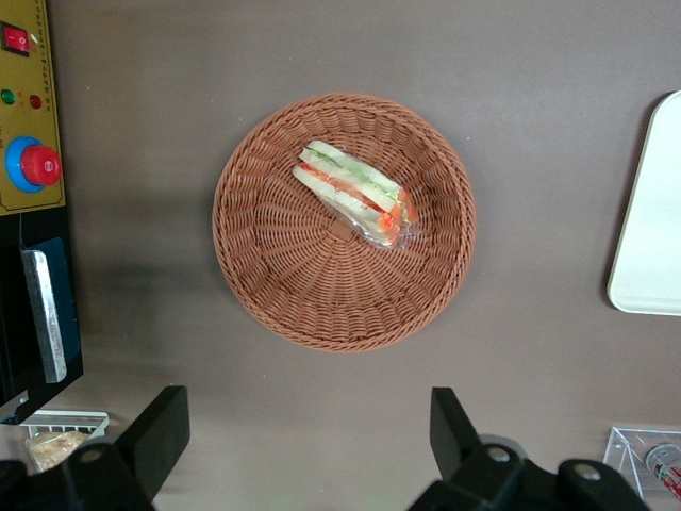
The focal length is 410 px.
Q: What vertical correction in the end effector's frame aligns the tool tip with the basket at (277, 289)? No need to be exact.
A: Down: 0.04 meters.
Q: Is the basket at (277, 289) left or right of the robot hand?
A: Left.
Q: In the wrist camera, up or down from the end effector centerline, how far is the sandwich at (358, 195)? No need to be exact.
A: Up: 0.08 meters.
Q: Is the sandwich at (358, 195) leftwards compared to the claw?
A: No.
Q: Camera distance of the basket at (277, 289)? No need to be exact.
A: 0.52 meters.
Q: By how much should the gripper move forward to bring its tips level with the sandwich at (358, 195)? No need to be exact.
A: 0.25 meters.
